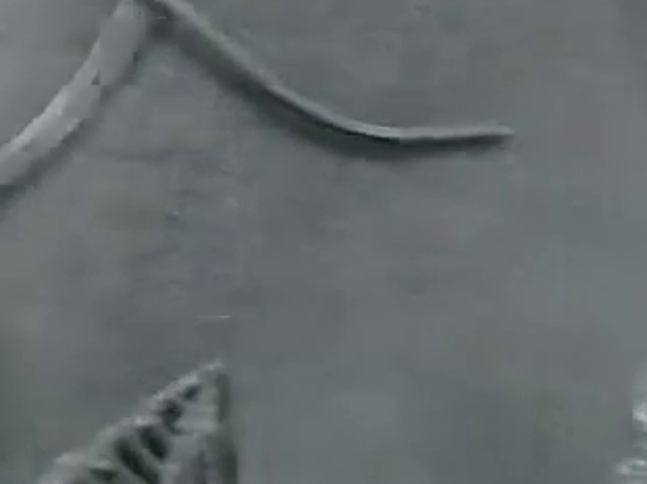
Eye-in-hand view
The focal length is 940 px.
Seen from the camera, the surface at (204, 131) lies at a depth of 21.0 cm.
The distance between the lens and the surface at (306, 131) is 21.2 cm.
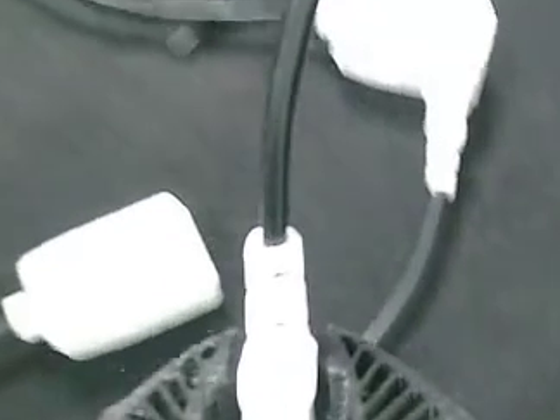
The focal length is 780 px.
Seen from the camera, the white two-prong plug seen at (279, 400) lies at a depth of 12.1 cm.
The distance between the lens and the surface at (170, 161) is 25.7 cm.
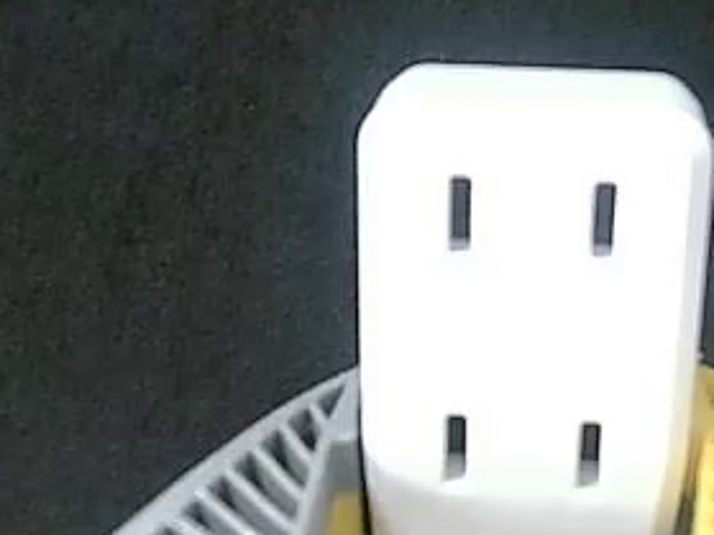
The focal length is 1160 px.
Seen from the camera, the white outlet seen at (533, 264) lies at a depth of 10.5 cm.
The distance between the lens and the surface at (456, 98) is 10.4 cm.
